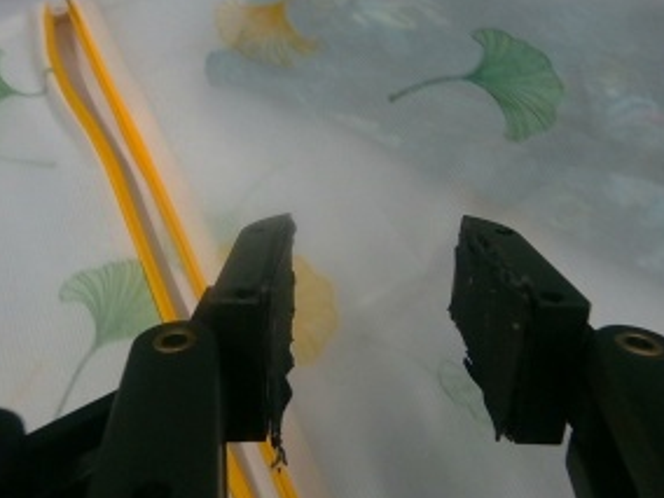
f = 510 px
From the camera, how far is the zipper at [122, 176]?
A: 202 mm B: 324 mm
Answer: A
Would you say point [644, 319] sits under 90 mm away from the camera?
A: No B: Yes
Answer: A
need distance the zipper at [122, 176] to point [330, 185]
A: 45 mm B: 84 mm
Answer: B
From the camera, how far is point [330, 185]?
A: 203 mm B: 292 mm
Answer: A
